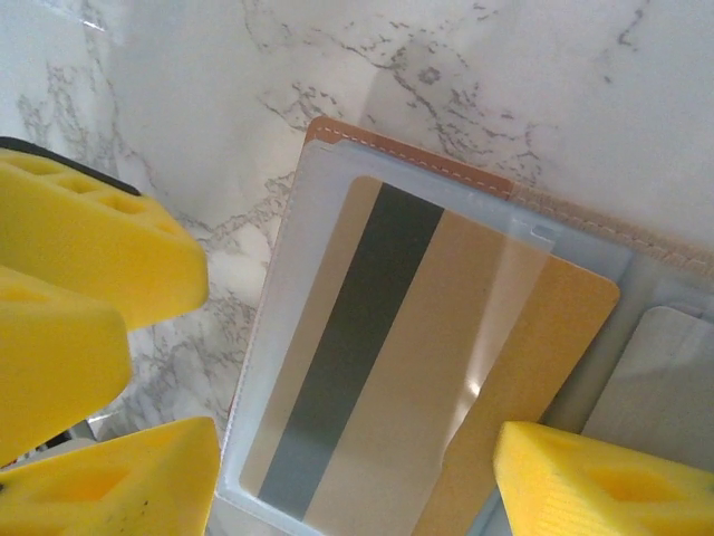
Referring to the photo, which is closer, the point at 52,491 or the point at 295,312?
the point at 52,491

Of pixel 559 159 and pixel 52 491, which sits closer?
pixel 52 491

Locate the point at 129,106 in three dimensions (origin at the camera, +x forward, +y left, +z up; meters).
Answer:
(0.196, 0.102, 0.074)

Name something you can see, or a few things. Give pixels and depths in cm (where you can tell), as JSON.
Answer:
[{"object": "gold card", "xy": [446, 369], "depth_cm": 8.9}, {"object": "card holder", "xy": [413, 154]}]

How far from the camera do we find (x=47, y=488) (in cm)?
6.5

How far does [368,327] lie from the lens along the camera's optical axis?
3.65 inches

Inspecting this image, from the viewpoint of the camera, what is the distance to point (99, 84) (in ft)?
0.700

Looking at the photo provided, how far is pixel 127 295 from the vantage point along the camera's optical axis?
0.354ft

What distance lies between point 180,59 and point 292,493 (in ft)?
0.525

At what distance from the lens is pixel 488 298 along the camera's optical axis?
0.276 ft

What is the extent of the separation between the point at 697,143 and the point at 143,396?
0.721 feet

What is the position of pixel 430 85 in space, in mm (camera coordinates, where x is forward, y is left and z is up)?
(106, -18, 45)

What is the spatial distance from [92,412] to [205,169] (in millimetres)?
115

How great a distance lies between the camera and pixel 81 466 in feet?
0.232

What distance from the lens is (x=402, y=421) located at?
94mm

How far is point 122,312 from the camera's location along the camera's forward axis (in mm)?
109

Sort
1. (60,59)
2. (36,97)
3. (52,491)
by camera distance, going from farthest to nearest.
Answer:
1. (36,97)
2. (60,59)
3. (52,491)
